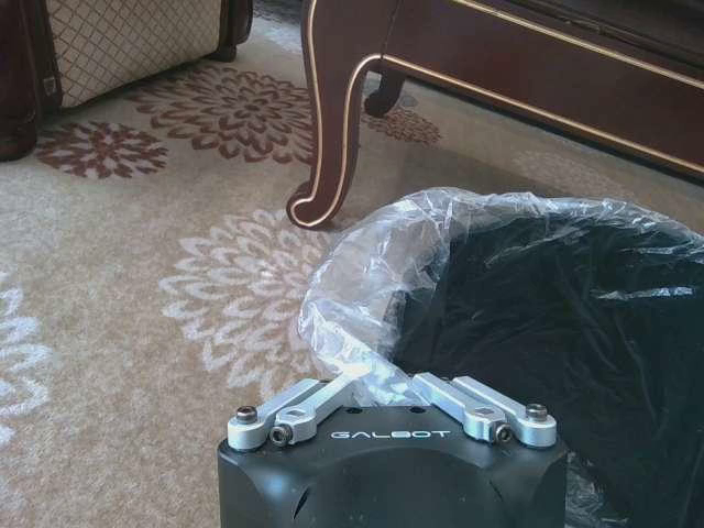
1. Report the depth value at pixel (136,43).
Approx. 89.6 centimetres.
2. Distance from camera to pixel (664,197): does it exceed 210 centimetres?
Nope.
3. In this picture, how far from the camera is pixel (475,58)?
Approx. 56.5 centimetres.
